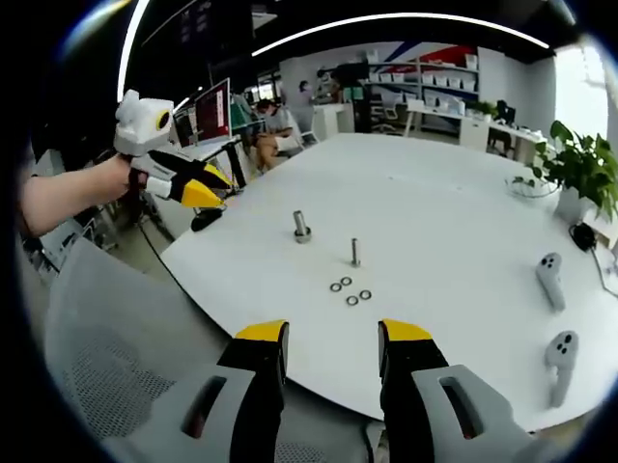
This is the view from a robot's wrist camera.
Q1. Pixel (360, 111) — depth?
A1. Maybe 140.1in.

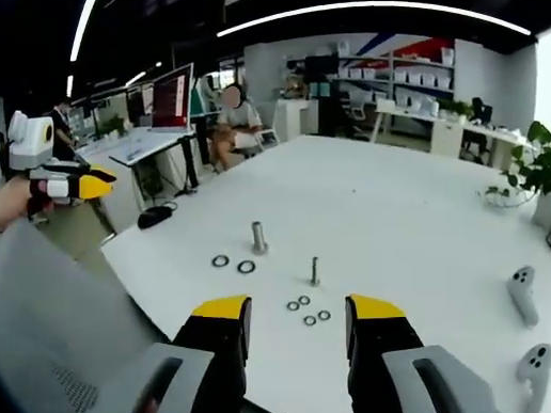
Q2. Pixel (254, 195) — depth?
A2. Maybe 25.6in.

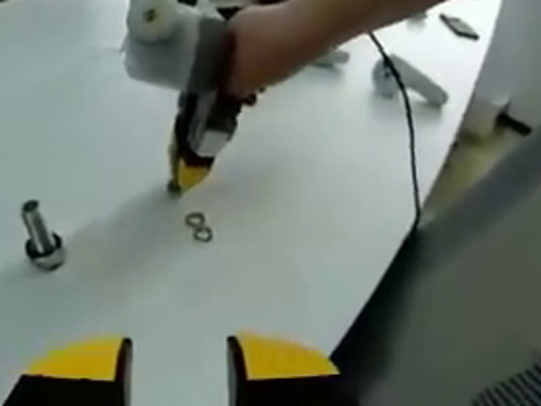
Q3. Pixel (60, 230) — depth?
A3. Maybe 14.5in.

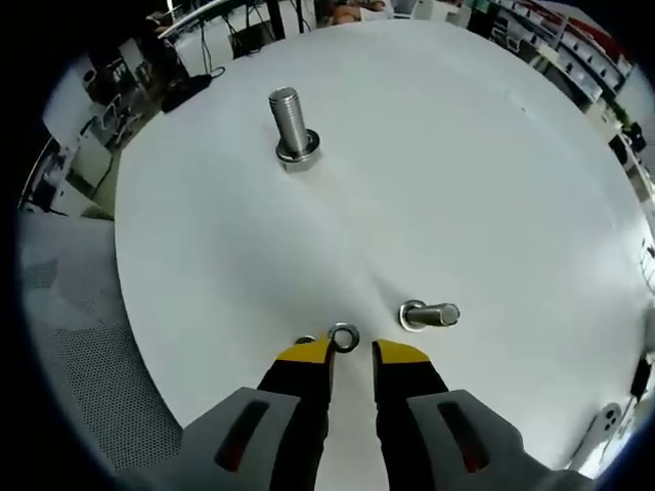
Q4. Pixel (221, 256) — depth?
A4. Maybe 5.7in.

